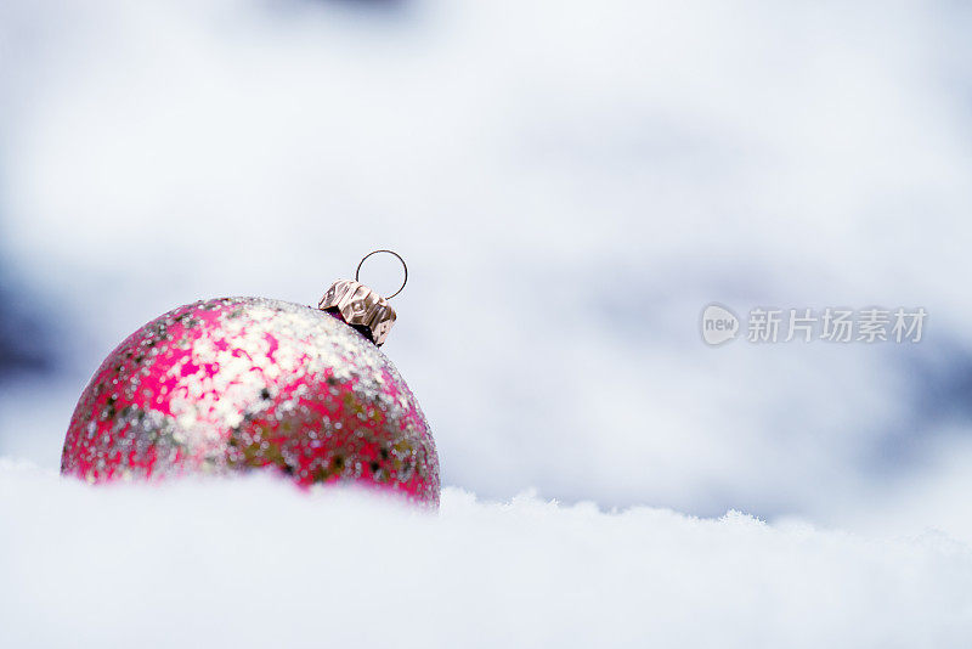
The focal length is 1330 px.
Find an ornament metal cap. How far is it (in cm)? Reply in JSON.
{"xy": [363, 304], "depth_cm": 22.6}
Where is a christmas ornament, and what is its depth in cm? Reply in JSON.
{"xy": [258, 396], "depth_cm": 20.1}
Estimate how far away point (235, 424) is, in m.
0.198
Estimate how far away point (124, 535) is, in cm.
17.5
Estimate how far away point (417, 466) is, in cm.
21.2
